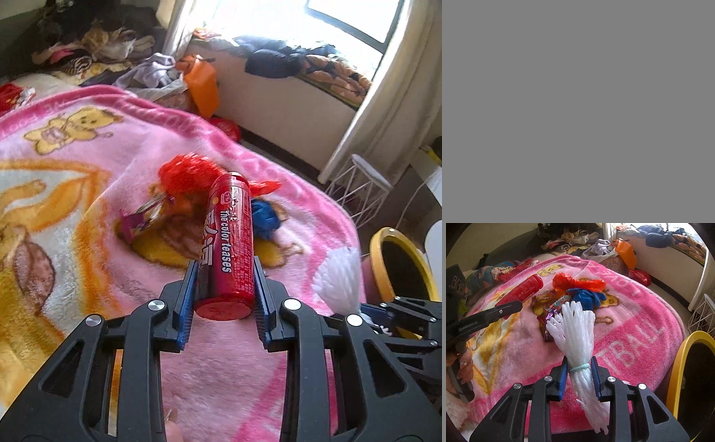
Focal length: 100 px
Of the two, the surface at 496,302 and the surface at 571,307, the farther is the surface at 496,302.
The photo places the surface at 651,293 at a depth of 23.3 cm.
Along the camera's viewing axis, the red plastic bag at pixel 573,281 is 22.8 cm out.
